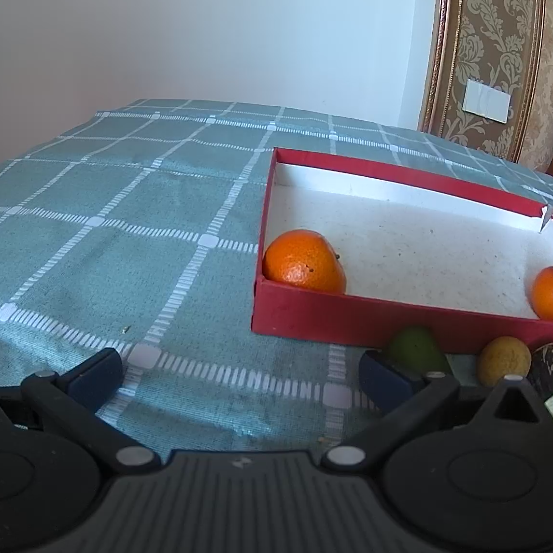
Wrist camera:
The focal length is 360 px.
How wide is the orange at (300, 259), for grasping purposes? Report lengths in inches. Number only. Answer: 1.4
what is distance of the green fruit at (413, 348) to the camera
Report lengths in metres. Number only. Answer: 0.134
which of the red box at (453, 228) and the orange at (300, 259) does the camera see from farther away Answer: red box
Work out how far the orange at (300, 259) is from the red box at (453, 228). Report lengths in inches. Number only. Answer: 7.8
